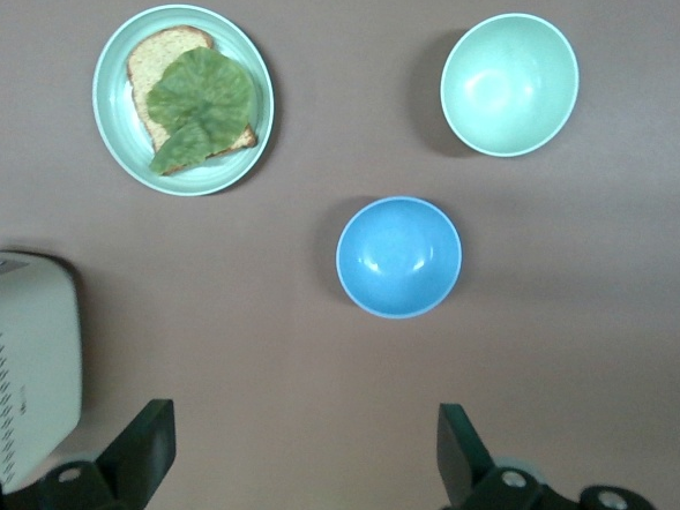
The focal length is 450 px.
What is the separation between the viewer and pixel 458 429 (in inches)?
5.09

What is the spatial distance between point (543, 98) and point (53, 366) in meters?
0.619

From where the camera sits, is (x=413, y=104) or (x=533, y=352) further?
(x=533, y=352)

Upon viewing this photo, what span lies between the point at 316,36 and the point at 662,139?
1.316 feet

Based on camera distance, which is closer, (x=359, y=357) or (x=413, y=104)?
(x=413, y=104)

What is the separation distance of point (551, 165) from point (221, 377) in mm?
482

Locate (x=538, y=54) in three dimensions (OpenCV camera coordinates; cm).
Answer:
(20.6, -20.7, 46.4)

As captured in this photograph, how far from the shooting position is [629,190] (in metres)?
0.515

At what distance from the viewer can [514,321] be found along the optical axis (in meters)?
0.555

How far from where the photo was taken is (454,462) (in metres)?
0.128

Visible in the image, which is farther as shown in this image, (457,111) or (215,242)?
(215,242)

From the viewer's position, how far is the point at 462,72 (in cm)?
47.5

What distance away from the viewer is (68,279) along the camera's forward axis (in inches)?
21.15

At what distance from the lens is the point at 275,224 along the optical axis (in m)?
0.536

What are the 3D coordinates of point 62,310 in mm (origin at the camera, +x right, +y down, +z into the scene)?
(-325, 66, 516)

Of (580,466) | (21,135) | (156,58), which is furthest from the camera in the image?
(580,466)

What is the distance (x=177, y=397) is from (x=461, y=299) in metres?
0.392

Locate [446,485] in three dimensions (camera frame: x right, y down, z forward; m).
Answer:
(0.033, 0.072, 0.139)

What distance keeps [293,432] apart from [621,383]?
42.9cm

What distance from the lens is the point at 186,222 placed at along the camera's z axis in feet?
1.762

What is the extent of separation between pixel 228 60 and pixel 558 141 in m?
0.373

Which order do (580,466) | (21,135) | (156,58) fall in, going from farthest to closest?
(580,466) → (21,135) → (156,58)

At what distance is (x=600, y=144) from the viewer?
1.658 feet
